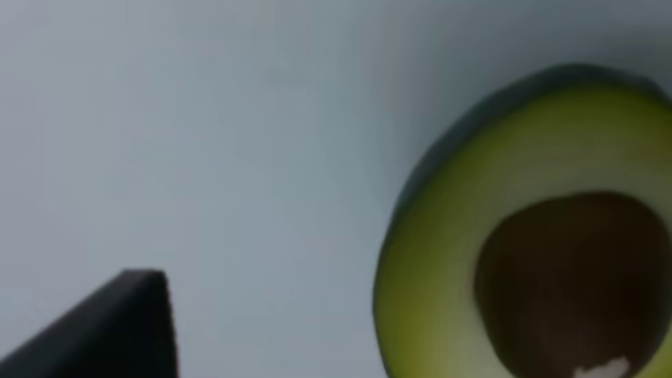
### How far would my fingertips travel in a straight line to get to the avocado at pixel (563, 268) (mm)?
about 25 millimetres

